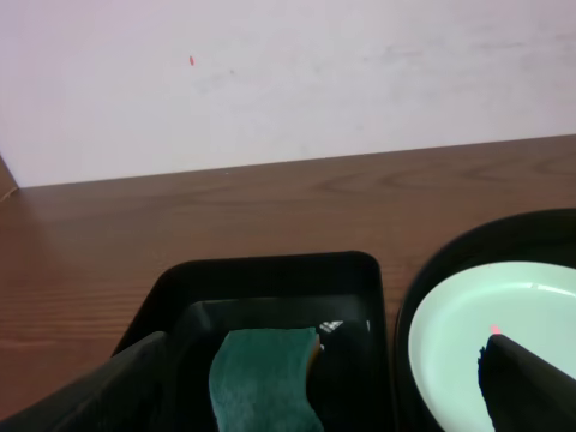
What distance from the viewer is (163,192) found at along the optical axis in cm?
60.1

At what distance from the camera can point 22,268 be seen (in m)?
0.482

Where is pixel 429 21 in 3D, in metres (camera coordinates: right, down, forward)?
(0.184, -0.255, 0.490)

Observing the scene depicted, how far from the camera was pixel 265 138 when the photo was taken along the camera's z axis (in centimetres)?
59.9

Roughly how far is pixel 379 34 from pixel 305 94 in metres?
0.128

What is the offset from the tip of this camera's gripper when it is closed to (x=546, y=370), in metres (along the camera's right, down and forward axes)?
(0.040, -0.005, -0.026)

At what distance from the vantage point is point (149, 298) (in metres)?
0.324

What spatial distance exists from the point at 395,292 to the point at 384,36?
350 mm

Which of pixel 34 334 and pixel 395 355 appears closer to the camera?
pixel 395 355

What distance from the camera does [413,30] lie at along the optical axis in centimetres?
49.7

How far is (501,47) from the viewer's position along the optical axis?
499 mm

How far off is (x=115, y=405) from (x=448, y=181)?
480mm

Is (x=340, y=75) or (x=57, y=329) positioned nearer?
(x=57, y=329)

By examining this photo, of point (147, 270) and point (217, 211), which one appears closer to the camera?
point (147, 270)

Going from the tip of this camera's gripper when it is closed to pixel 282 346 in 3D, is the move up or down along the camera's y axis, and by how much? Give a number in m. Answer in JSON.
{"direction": "down", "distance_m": 0.056}

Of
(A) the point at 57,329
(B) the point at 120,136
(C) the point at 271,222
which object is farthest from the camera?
(B) the point at 120,136

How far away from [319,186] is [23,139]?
18.97 inches

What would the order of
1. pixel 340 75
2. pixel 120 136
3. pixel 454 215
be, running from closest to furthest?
pixel 454 215 < pixel 340 75 < pixel 120 136

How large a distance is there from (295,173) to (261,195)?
0.071m

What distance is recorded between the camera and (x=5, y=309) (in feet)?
1.369

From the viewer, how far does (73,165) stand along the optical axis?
2.191ft

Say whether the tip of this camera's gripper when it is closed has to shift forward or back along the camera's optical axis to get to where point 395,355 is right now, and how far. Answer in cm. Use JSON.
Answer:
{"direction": "forward", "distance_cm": 16.0}

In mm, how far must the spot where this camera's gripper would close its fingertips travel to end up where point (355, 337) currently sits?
219

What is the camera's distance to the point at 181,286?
14.10 inches

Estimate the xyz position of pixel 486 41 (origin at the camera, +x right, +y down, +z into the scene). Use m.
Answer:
(0.267, -0.235, 0.497)

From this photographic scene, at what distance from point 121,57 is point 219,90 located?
13.8 cm

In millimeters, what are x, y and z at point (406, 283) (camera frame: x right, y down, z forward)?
(107, 61, 342)
